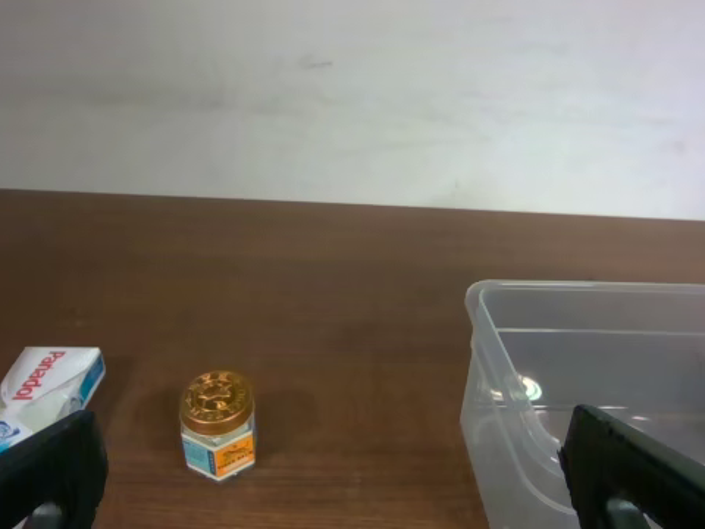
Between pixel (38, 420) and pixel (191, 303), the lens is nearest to pixel (38, 420).
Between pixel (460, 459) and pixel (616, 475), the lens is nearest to pixel (616, 475).
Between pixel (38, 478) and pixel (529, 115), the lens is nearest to pixel (38, 478).
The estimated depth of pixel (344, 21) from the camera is 52.9 centimetres.
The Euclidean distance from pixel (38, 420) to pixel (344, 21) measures 47.7 centimetres.
